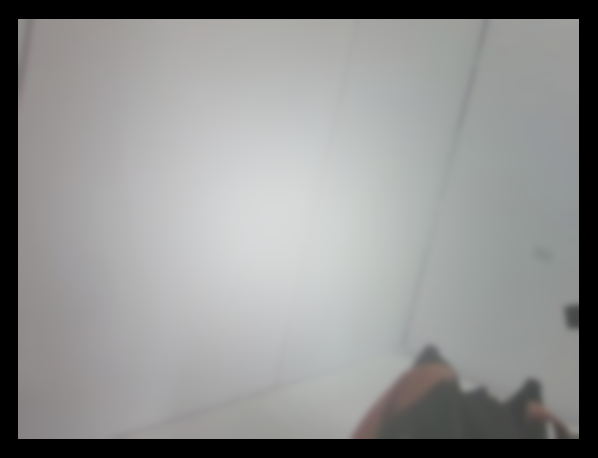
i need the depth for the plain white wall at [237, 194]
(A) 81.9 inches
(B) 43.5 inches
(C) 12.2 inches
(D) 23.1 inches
(D) 23.1 inches
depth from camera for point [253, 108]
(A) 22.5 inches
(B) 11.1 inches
(A) 22.5 inches
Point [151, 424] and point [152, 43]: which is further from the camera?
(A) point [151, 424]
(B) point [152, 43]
(A) point [151, 424]
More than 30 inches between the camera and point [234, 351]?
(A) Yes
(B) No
(B) No
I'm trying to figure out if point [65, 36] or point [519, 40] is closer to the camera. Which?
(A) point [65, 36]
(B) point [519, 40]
(A) point [65, 36]
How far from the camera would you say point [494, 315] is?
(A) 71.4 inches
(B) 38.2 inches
(B) 38.2 inches
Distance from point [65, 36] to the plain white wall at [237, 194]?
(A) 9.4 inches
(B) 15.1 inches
(A) 9.4 inches
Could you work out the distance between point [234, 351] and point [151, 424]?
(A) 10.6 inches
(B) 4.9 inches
(B) 4.9 inches
